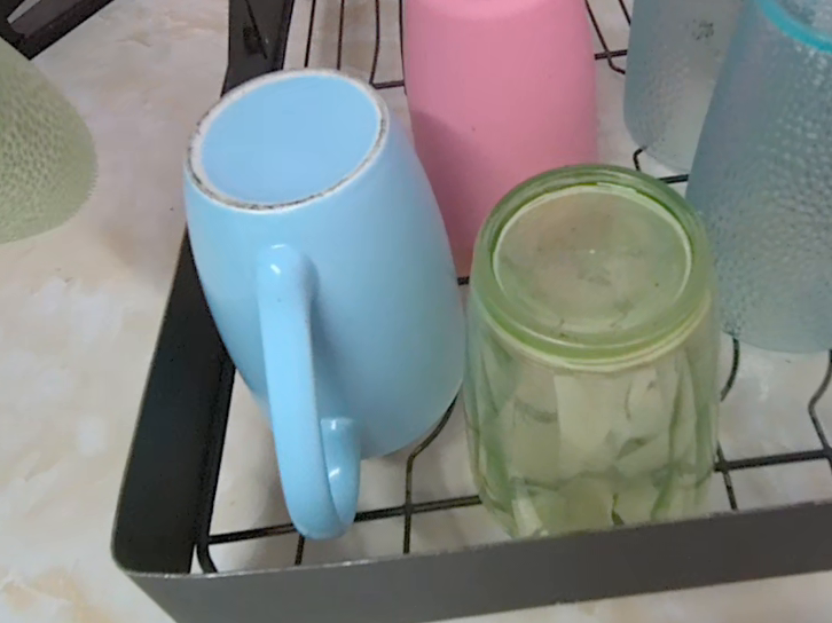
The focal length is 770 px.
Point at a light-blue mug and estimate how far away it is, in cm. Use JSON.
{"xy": [320, 267], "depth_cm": 20.7}
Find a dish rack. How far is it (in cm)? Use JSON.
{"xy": [591, 588], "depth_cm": 22.8}
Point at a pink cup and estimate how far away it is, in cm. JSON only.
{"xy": [497, 64], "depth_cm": 25.8}
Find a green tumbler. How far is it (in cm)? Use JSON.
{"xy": [591, 351], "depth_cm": 18.2}
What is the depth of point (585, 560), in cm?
21.1
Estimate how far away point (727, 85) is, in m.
0.246
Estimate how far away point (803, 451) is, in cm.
25.9
